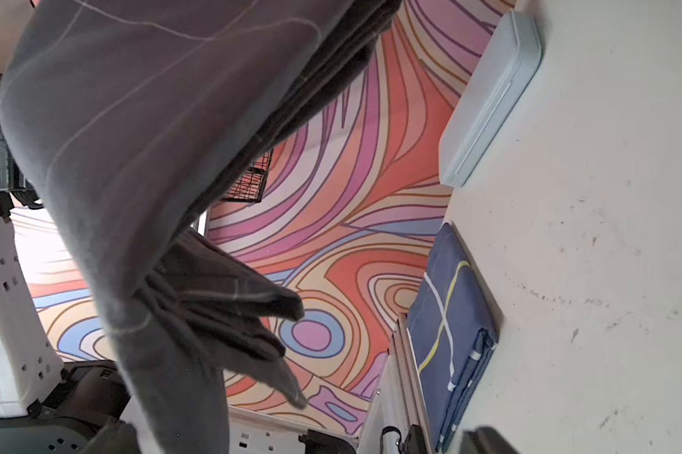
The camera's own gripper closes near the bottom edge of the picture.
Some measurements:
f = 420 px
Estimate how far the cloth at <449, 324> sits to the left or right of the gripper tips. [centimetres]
Right by 15.7 centimetres.

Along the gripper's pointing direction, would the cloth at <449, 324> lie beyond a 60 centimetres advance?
No.

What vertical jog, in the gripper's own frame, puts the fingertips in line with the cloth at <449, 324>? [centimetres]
Down by 23.0 centimetres.

